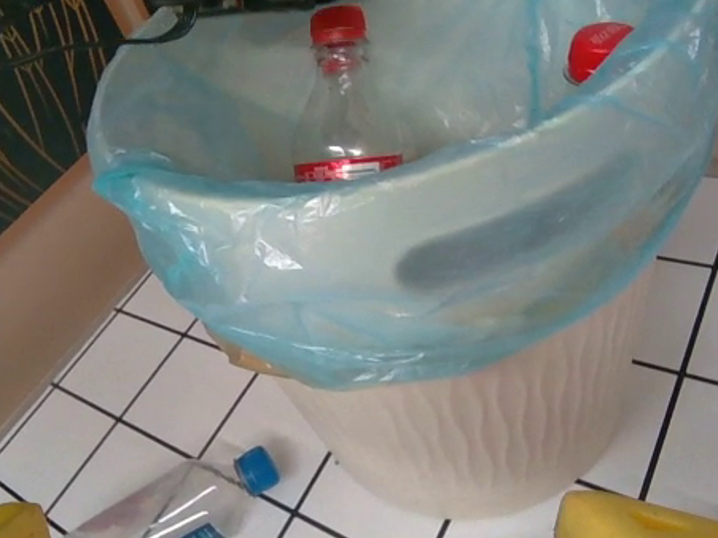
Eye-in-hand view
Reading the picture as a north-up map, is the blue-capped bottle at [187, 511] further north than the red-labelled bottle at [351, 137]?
no
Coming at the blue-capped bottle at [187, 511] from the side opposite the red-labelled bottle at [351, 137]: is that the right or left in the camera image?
left
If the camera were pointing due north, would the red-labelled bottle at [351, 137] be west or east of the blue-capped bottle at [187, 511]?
east
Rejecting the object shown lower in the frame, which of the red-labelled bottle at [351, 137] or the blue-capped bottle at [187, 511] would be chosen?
the red-labelled bottle
